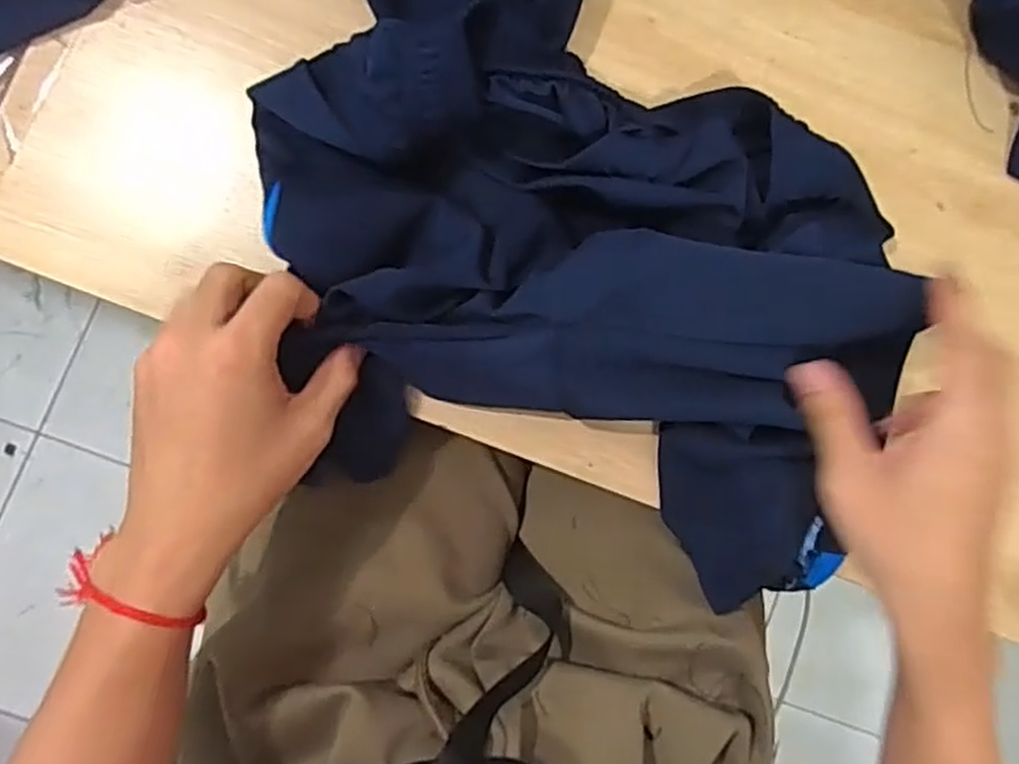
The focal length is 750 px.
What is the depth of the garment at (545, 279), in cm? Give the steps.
Opposite edges: (248, 90), (921, 331)
Physical size ≈ 40.9 cm
Size in pixels = √((921 − 248)² + (331 − 90)²) = 715 px
Distance = focal length × physical size ÷ size in pixels = 750 × 40.9 ÷ 715 = 42.9 cm
